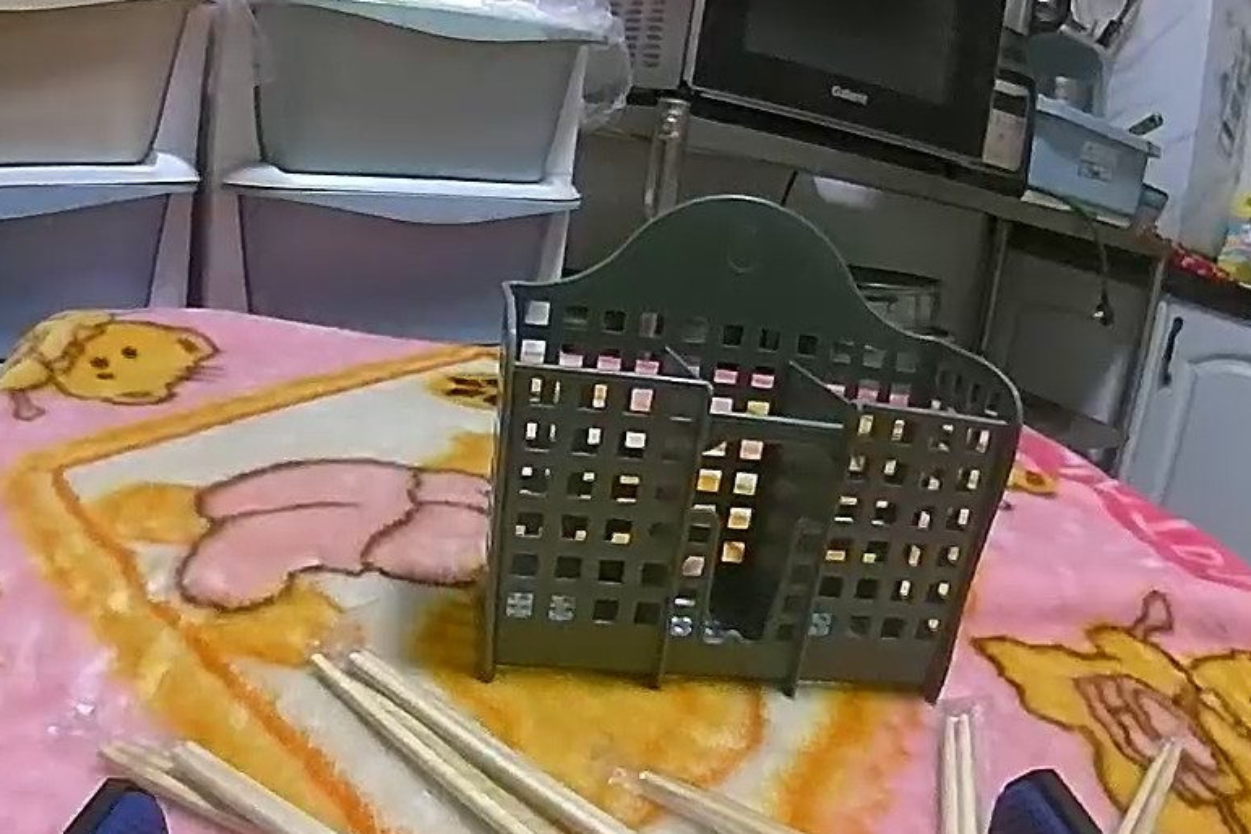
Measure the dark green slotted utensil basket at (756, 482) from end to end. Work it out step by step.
Physical size ≈ 17.5 cm
Edge pixels: (744, 678), (767, 201)
Apparent size = √((767 − 744)² + (678 − 201)²) = 478 px
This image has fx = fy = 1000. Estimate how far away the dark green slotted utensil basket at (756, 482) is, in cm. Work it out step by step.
Depth = focal length × physical size / apparent size = 1000 × 17.5 / 478 = 36.6 cm
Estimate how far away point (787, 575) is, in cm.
33.2
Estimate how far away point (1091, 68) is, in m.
1.473
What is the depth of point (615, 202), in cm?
136.1
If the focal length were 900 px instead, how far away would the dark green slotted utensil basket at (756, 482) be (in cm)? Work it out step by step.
Depth = focal length × physical size / apparent size = 900 × 17.5 / 478 = 32.9 cm
